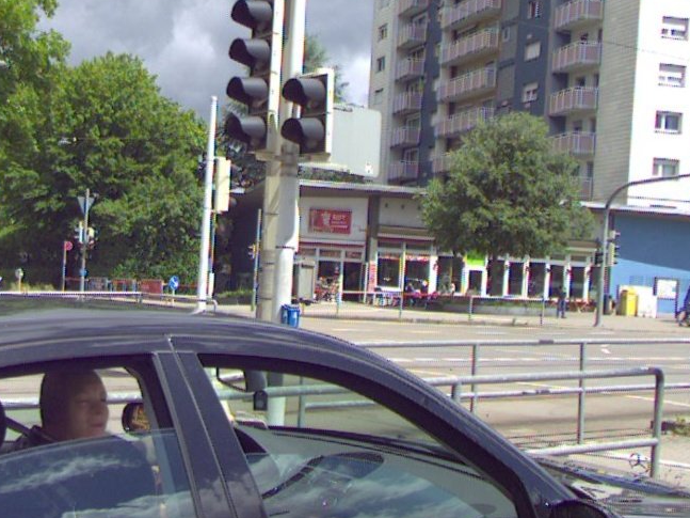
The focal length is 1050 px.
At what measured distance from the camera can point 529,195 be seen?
52.1m

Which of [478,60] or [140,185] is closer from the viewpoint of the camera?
[140,185]

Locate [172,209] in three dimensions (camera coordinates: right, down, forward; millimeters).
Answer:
(-9785, -2675, 59068)

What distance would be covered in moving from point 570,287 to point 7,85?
39.5m

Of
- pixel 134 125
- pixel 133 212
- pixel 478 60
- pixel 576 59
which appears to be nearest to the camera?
pixel 133 212

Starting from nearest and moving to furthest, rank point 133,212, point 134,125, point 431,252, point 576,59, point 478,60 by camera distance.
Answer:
point 133,212 → point 134,125 → point 431,252 → point 576,59 → point 478,60

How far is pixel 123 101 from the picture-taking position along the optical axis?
204ft

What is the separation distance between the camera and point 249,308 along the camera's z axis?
2.31m

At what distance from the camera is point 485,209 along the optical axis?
167 ft

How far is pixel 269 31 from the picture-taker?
25.0 ft

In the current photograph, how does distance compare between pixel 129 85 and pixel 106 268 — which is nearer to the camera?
pixel 106 268

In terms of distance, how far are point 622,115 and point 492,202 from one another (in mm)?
21263

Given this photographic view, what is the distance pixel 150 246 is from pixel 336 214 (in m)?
10.5

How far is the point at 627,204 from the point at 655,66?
10.2 metres

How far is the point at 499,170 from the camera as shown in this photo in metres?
51.6

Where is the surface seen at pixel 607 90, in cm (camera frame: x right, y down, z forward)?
(1568, -1004, 7113)

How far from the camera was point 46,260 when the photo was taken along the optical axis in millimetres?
66170

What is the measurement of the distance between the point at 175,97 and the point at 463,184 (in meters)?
23.4

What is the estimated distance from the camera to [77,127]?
6563cm

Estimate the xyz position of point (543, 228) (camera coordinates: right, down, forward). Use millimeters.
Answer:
(8626, -1332, 51355)

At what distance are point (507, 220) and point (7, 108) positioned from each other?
91.0 feet

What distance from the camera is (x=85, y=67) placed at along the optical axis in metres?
62.6

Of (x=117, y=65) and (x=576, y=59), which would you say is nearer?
(x=117, y=65)
